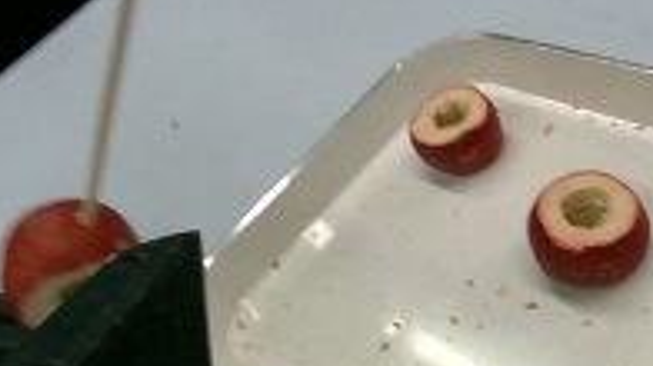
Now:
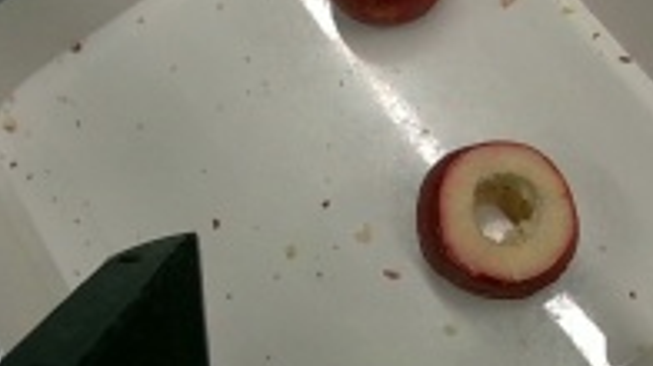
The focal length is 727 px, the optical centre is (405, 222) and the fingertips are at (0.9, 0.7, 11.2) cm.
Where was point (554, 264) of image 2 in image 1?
[634, 225]
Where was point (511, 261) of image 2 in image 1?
[603, 232]
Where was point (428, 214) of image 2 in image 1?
[535, 231]
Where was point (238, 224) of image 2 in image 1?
[412, 319]
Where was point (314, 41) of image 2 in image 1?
[430, 199]
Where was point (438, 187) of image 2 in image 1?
[535, 213]
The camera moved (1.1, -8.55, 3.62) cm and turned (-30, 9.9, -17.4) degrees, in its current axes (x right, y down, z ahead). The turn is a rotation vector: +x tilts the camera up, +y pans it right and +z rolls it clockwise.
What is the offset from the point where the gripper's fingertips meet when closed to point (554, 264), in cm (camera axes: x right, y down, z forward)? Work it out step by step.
In image 1: (634, 225)
Lens distortion: small
Without the rotation = (634, 225) rotated by (30, -9.9, 17.4) degrees = (569, -119)
Shift in y = -119 - 264 = -383 px
Pixels from centre = -119 - 222 = -341 px
Depth = (focal length · move down - pixels from centre · move ahead) / shift = (727 · (-8.55) - (-341) · 3.62) / (-383) = (-6215.85 - (-1234.42)) / (-383) = -4981.43 / (-383) = 13.0 cm
Right of the camera = (x - centre x) · depth / focal length = (554 - 405) · 13.0 / 727 = 2.7 cm
Down from the camera = (y - centre y) · depth / focal length = (264 - 222) · 13.0 / 727 = 0.8 cm
Offset = (right, down, depth) - fingertips = (2.7, 0.8, 13.0) - (0.9, 0.7, 11.2) = (1.8, 0.1, 1.8) cm
Would closing now pinch that exact spot? no
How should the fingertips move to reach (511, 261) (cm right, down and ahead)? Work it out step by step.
In image 1: (603, 232)
Lens distortion: small
Without the rotation = (603, 232) rotated by (30, -9.9, 17.4) degrees = (536, -123)
Shift in y = -123 - 261 = -384 px
Pixels from centre = -123 - 222 = -345 px
Depth = (focal length · move down - pixels from centre · move ahead) / shift = (727 · (-8.55) - (-345) · 3.62) / (-384) = (-6215.85 - (-1248.9)) / (-384) = -4966.95 / (-384) = 12.9 cm
Right of the camera = (x - centre x) · depth / focal length = (511 - 405) · 12.9 / 727 = 1.9 cm
Down from the camera = (y - centre y) · depth / focal length = (261 - 222) · 12.9 / 727 = 0.7 cm
Offset = (right, down, depth) - fingertips = (1.9, 0.7, 12.9) - (0.9, 0.7, 11.2) = (1.0, 0.0, 1.7) cm
Would closing now pinch that exact spot? no
